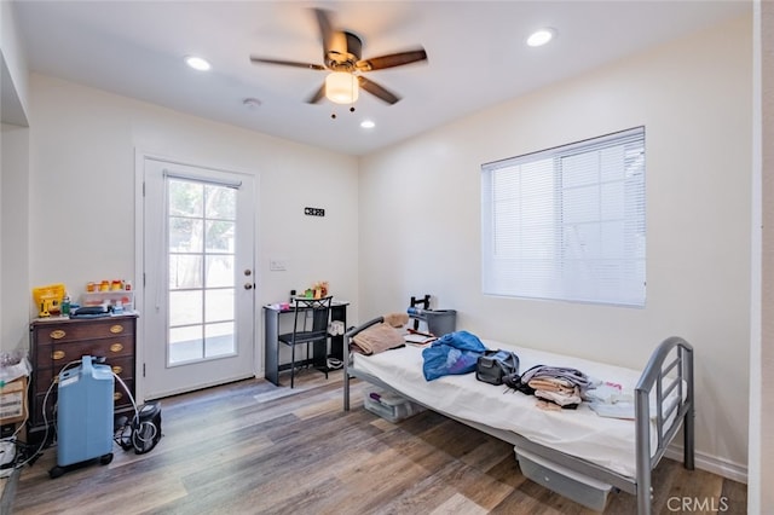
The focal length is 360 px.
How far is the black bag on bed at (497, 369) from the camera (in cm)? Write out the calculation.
Endpoints: (475, 367), (519, 367)
Real span ≈ 27.5 cm
Span in pixels = 519 - 475 = 44 px
Depth = focal length × real span / span in pixels = 360 × 27.5 / 44 = 225.0 cm
